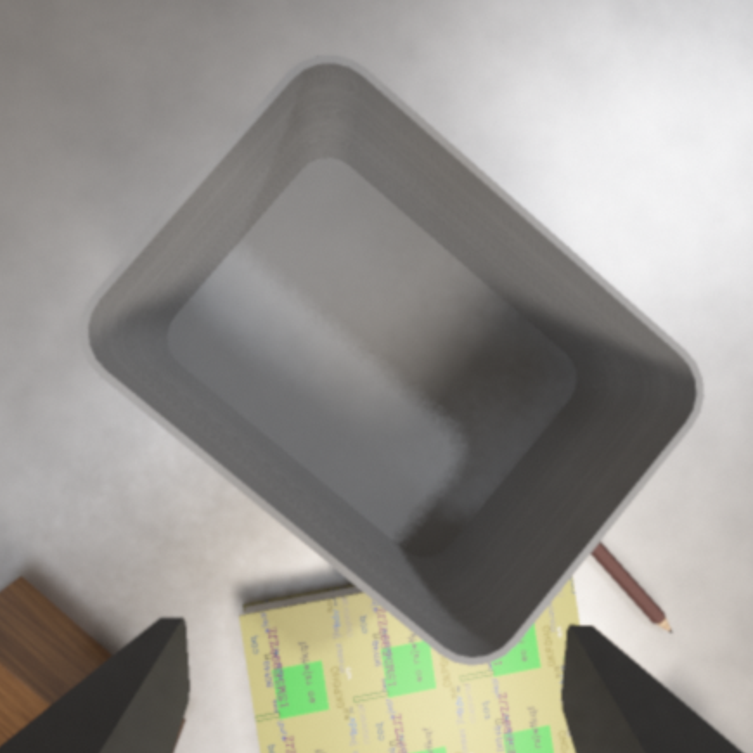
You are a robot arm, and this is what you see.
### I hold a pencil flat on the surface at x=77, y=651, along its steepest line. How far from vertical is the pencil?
0 degrees

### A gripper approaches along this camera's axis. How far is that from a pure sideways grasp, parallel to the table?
84 degrees

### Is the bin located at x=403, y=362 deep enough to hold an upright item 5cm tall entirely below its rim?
Yes

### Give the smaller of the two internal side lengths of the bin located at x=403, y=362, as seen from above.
14cm

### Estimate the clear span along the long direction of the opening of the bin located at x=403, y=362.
19cm

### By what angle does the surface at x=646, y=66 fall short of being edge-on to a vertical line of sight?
90 degrees

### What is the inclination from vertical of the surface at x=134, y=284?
0 degrees

